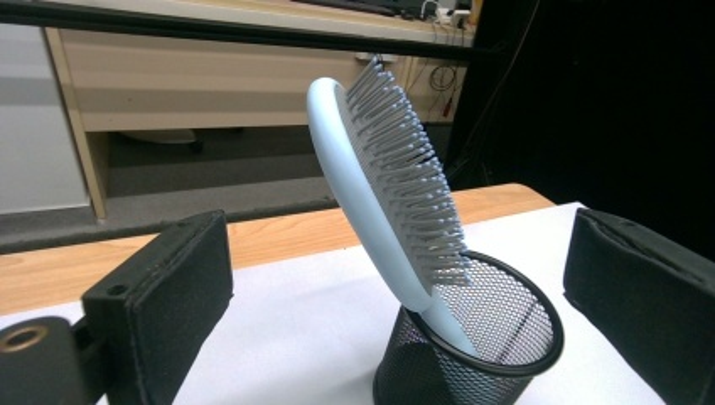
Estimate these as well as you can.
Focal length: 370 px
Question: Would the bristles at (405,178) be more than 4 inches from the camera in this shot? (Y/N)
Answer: Y.

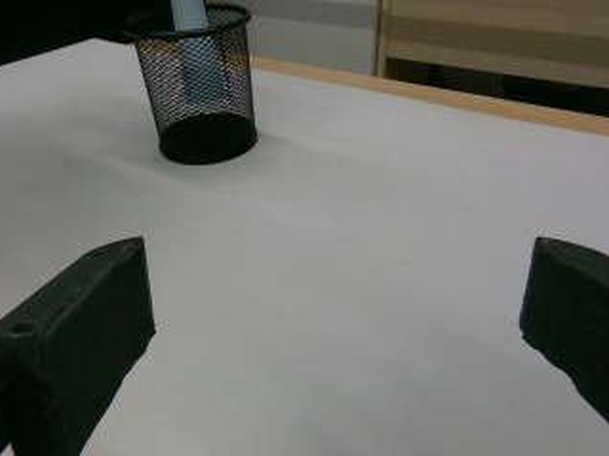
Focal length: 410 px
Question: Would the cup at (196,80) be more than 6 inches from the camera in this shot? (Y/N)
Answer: Y.

